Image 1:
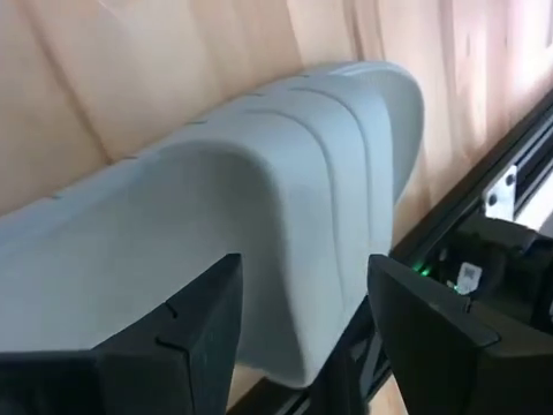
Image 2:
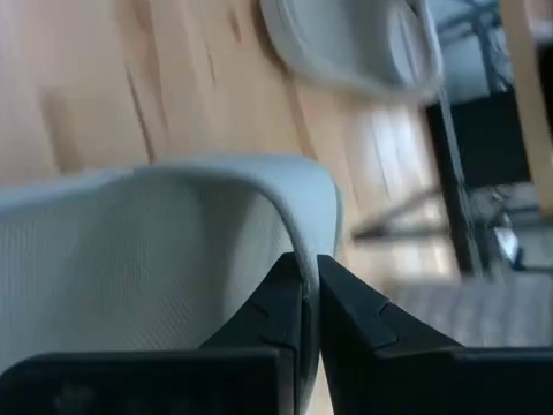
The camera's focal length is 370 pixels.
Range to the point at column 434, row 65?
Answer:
33.9 cm
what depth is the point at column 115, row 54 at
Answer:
19.2 cm
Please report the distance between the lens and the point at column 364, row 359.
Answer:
6.4 cm
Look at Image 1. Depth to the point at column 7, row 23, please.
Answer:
10.2 cm
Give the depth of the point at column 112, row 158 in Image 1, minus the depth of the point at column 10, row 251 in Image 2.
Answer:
-2.3 cm
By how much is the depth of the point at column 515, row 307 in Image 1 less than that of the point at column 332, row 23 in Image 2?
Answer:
7.3 cm
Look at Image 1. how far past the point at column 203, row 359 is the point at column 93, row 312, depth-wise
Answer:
6.3 cm
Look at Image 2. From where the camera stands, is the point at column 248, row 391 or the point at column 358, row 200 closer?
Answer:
the point at column 248, row 391
